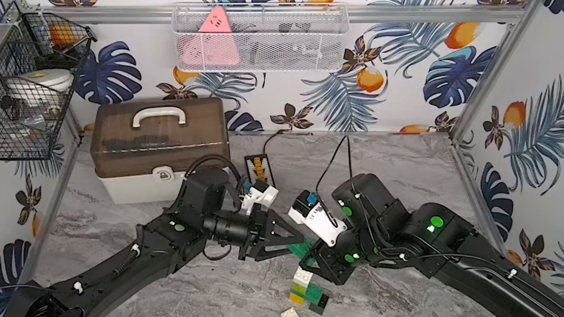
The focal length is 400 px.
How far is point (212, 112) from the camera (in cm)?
99.8
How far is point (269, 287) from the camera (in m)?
0.923
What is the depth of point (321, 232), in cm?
63.1
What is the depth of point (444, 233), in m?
0.485
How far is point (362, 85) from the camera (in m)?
1.130
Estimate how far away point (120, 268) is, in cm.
52.4
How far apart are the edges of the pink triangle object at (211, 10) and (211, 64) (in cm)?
11.8
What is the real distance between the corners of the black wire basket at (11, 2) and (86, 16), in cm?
16.1
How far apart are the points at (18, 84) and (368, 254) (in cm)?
73.2
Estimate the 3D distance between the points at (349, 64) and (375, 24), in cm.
12.4
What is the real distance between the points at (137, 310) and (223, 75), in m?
0.651
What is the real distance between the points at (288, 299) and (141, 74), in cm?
71.6
